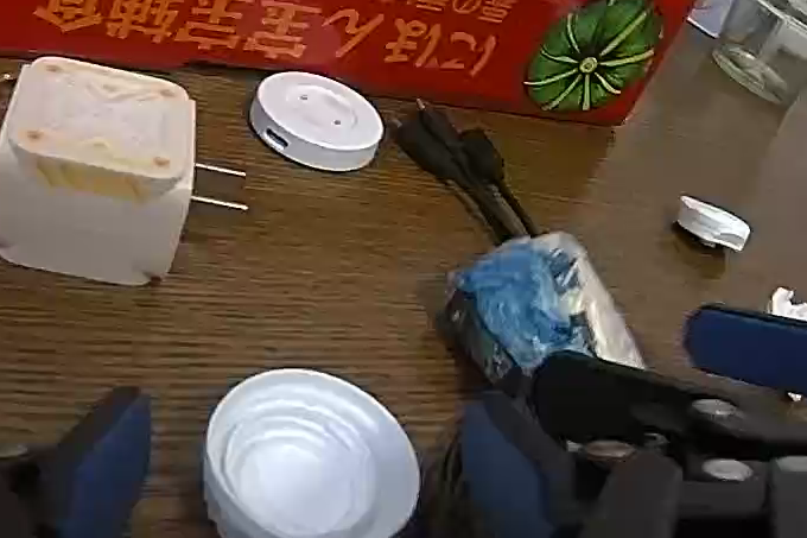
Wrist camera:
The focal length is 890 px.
To reach where the bottle cap at pixel [313, 488] sits, must the white disc move closer to the camera or farther from the camera?
closer
Is the white disc narrow enough for a parallel gripper with a 2cm stroke?
no
Does the plug adapter need to be pushed right or left to be horizontally centred in the photo?
right
